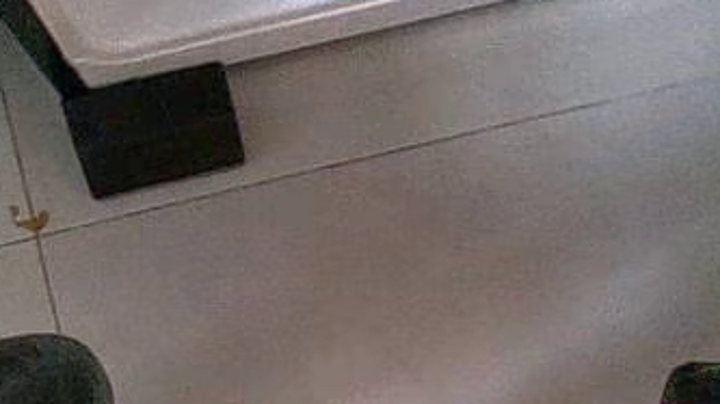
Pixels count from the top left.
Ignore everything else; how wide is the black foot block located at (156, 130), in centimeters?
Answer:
7.0 centimeters
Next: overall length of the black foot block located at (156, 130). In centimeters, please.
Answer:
11.4 centimeters
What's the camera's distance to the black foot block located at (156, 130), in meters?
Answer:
0.619 meters
